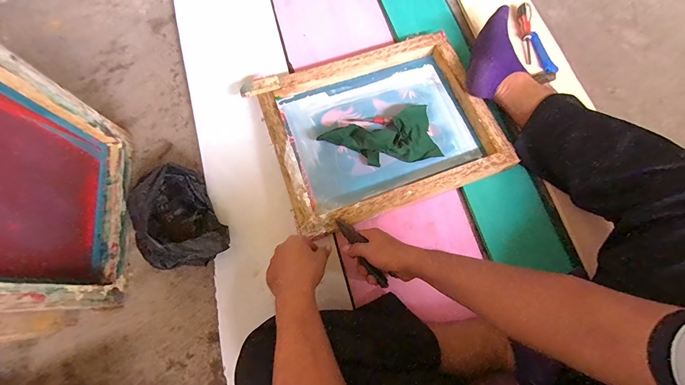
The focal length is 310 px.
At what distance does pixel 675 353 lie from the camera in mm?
250

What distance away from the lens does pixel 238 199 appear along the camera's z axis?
63.0 cm

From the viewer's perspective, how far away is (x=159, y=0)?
0.80 metres

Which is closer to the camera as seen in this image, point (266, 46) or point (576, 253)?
point (576, 253)

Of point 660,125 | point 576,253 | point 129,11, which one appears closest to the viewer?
point 576,253

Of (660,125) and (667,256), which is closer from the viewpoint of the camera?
(667,256)

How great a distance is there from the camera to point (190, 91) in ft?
2.33

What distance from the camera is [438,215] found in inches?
25.04

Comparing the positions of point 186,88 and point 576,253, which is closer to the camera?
point 576,253

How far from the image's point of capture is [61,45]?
72.5cm

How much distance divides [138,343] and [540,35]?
1.10 meters

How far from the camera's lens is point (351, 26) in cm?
75.4

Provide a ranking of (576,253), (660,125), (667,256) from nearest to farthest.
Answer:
(667,256), (576,253), (660,125)

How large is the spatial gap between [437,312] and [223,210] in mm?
443

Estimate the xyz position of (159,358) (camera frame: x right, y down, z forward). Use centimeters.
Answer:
(-32.6, 29.6, 55.5)

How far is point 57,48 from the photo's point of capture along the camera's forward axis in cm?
72.1

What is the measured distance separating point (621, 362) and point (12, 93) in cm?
82.6

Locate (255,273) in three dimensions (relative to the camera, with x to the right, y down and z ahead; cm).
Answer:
(-16.1, 15.0, 58.2)

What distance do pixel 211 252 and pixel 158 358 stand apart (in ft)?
0.72

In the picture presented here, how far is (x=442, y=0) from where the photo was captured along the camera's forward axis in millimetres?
816

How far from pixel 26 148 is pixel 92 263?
203 millimetres

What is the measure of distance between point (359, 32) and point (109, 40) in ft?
1.97

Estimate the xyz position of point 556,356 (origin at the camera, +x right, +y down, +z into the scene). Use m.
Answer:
(0.238, 0.182, 0.347)
